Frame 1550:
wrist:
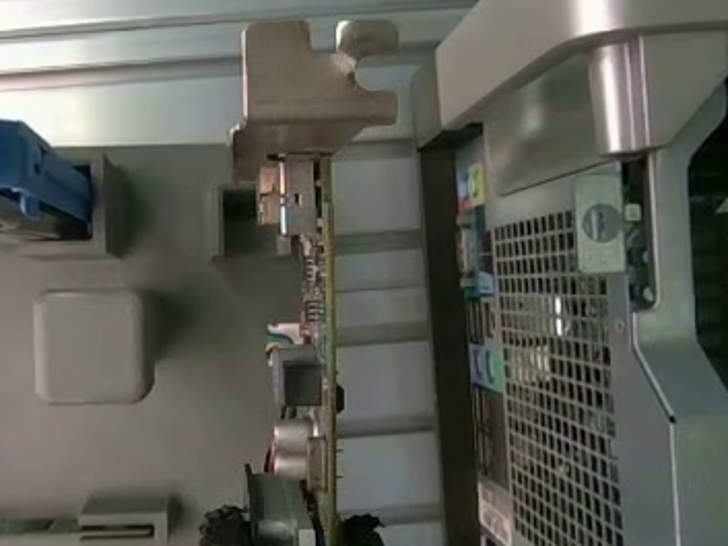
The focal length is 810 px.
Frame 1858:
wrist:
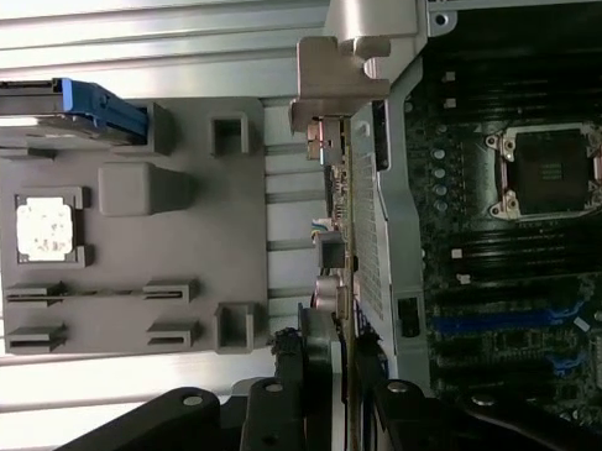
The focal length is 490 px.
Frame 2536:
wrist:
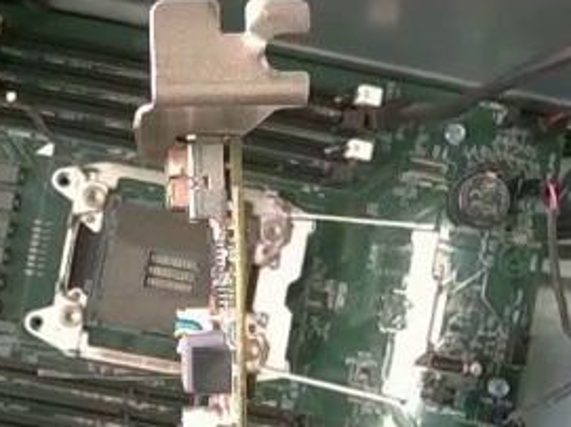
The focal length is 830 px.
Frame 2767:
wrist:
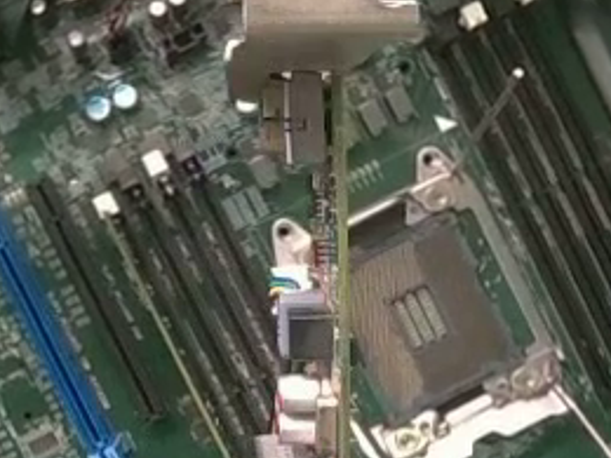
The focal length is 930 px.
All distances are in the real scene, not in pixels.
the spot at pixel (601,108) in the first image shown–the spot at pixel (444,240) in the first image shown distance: 5 inches
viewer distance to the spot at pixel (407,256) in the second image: 9 inches
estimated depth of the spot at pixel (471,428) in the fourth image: 12 inches
